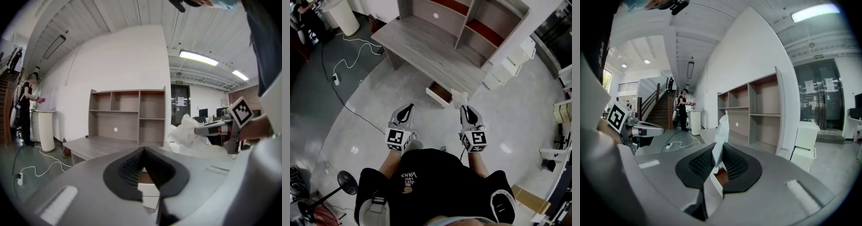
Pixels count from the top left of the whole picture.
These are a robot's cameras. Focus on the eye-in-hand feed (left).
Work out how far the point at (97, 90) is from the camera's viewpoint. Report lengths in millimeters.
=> The point at (97, 90) sits about 881 millimeters away.
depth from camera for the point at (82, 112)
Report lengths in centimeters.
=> Looks like 90.0 centimeters.
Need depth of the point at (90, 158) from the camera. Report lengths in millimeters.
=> Roughly 361 millimeters.
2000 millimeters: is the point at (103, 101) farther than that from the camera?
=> No.
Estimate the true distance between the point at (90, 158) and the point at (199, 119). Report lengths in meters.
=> Straight line: 3.493 meters.
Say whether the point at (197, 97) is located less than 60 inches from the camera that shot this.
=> No.
